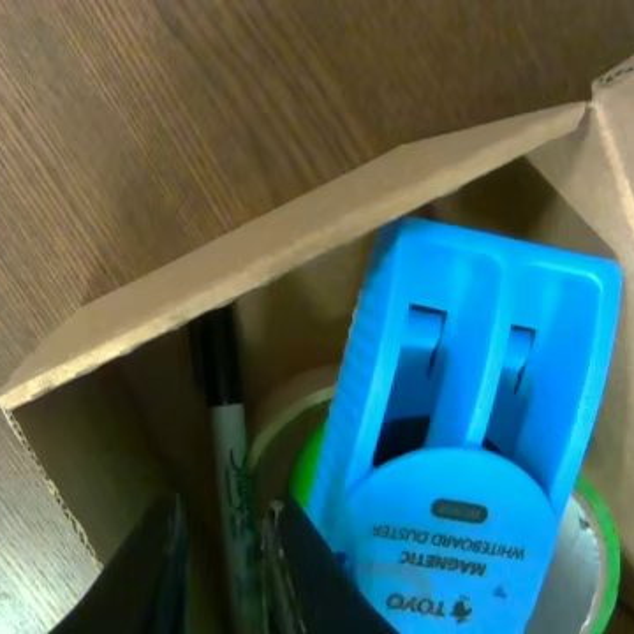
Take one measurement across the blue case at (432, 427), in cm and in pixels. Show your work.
Real size ≈ 5.5 cm
Edges: (334, 403), (580, 464)
Size in the image = √((580 - 334)² + (464 - 403)²) = 253 px
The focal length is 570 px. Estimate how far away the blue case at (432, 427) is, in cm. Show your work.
Distance from the camera = focal length · real size / size in the image = 570 · 5.5 / 253 = 12.4 cm
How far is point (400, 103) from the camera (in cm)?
20.6
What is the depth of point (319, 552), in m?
0.072
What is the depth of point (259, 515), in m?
0.194
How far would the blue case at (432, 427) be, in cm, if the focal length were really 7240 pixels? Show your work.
Distance from the camera = focal length · real size / size in the image = 7240 · 5.5 / 253 = 157.4 cm
